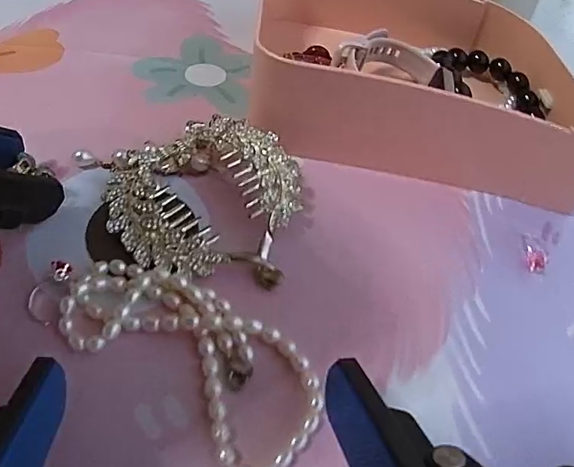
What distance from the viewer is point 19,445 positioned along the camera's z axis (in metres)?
0.071

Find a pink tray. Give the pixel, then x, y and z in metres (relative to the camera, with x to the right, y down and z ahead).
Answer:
(419, 132), at (0.056, -0.041, 0.182)

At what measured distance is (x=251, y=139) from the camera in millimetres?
177

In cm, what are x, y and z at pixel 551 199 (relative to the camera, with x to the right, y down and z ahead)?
(13.6, -1.7, 20.5)

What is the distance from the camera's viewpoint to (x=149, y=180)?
6.46 inches

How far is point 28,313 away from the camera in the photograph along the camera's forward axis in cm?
13.2

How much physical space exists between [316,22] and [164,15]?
0.096m

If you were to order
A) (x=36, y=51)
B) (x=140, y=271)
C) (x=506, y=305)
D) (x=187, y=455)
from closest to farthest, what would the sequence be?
(x=187, y=455) < (x=140, y=271) < (x=506, y=305) < (x=36, y=51)

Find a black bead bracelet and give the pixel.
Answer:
(491, 72)

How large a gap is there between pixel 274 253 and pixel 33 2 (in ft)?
0.845

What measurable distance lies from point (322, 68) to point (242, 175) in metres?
0.050

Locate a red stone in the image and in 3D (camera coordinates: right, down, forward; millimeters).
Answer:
(59, 271), at (-76, 13, 140)

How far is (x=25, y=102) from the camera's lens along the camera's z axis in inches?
7.59

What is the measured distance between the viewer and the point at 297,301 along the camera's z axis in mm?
155

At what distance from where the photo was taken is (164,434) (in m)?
0.120

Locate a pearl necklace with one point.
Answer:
[217, 335]

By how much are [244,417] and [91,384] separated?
4.7 cm

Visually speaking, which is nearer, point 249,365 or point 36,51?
point 249,365

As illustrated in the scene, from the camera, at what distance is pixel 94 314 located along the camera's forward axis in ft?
0.445

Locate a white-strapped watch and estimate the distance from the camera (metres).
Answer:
(382, 53), 0.234 metres

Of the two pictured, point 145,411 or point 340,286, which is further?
point 340,286

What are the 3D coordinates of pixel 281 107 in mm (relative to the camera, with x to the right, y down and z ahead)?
(-1, -49, 177)
